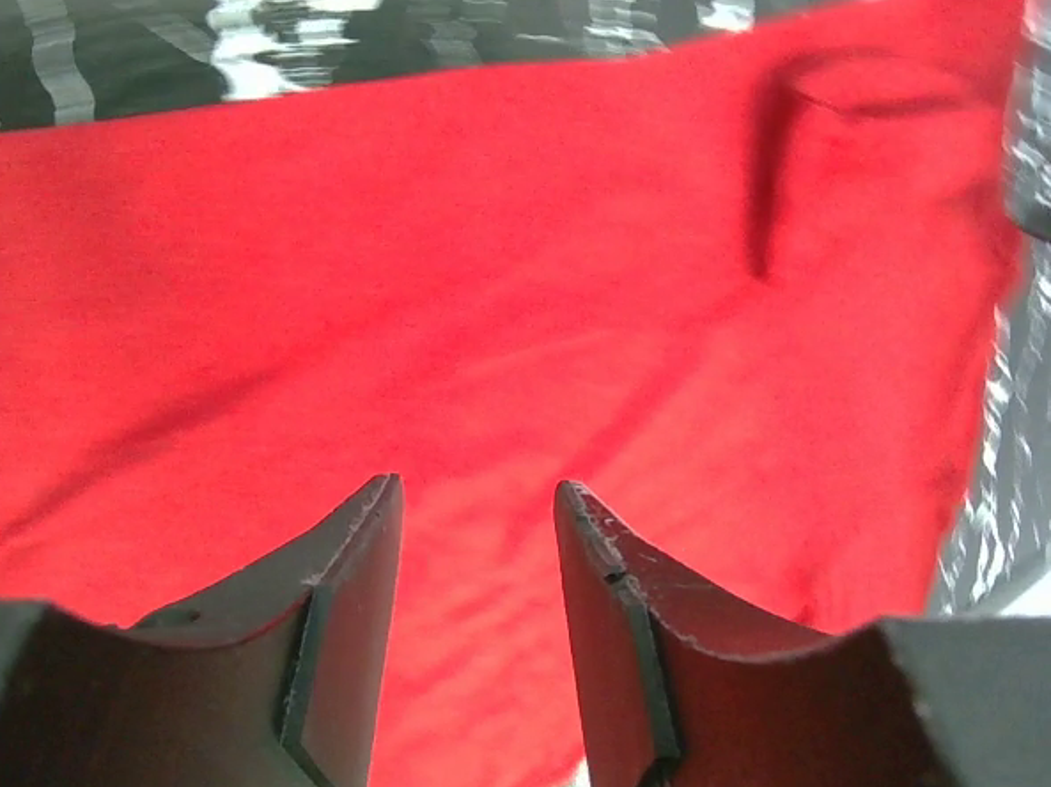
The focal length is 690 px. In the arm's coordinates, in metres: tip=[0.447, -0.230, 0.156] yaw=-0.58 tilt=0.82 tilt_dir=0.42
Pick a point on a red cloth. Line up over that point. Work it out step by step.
Red cloth: pixel (693, 280)
Where the gripper would land: (307, 388)
Error right in the picture ≈ 0.197 m
Error up in the picture ≈ 0.039 m
Picture right, in the arm's axes = (cos(yaw), sin(yaw)) = (cos(-0.58), sin(-0.58)) = (0.836, -0.548)
Picture up, in the arm's axes = (-sin(yaw), cos(yaw)) = (0.548, 0.836)
Move = error right * picture right + error up * picture up = 0.197 * (0.836, -0.548) + 0.039 * (0.548, 0.836) = (0.186, -0.075) m
Goal = tip + move = (0.447, -0.230) + (0.186, -0.075) = (0.633, -0.305) m
Distance to move = sqrt(0.186^2 + (-0.075)^2) = 0.201 m
Already lined up (within 0.02 m)? 0.201 >= 0.02, so no
